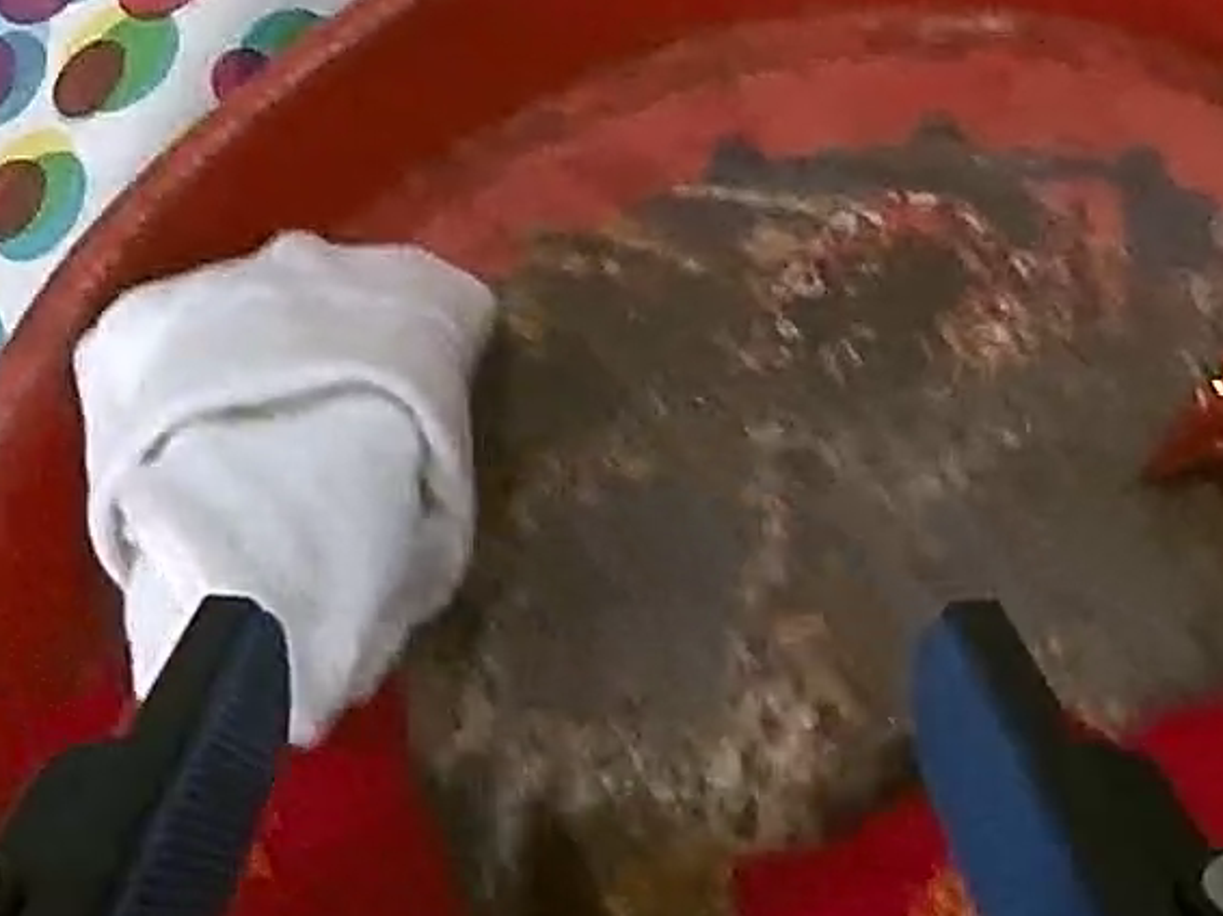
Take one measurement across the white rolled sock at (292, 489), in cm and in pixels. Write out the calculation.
Actual size ~ 5.5 cm
Opposite edges: (84, 468), (475, 509)
Apparent size = sqrt((475 - 84)**2 + (509 - 468)**2) = 393 px
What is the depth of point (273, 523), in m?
0.158
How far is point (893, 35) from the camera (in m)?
0.244
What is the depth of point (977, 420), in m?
0.211
